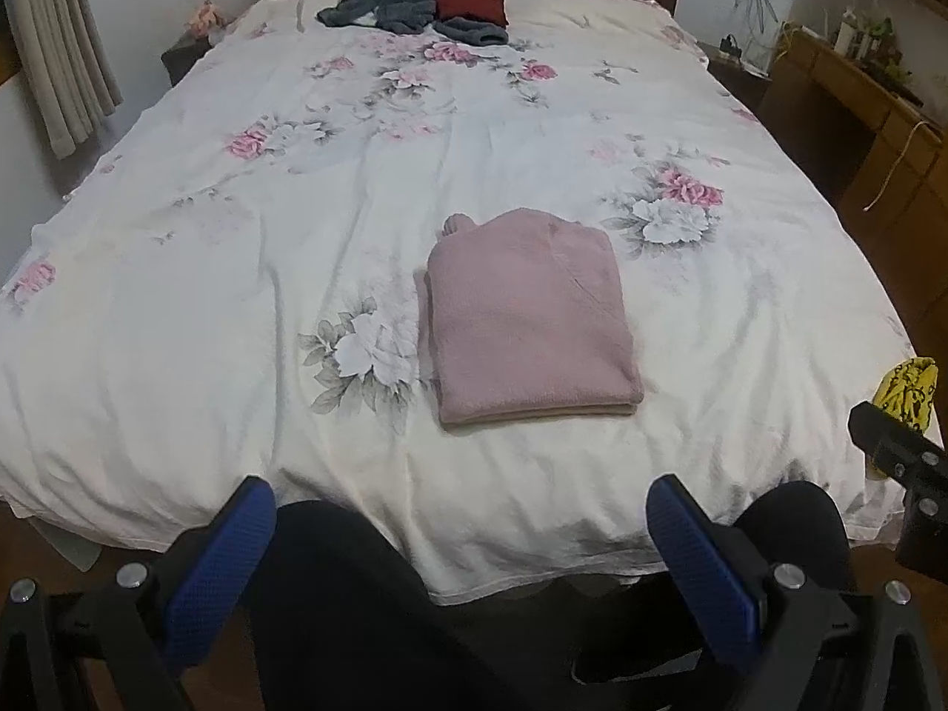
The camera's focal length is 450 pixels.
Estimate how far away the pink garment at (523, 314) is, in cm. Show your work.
Actual size ≈ 24.8 cm
Endpoints: (431, 320), (623, 308)
Size in pixels = √((623 − 431)² + (320 − 308)²) = 192 px
Distance = focal length × actual size / size in pixels = 450 × 24.8 / 192 = 58.1 cm
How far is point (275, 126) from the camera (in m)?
0.818
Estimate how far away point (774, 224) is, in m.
0.707
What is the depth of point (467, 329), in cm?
53.9
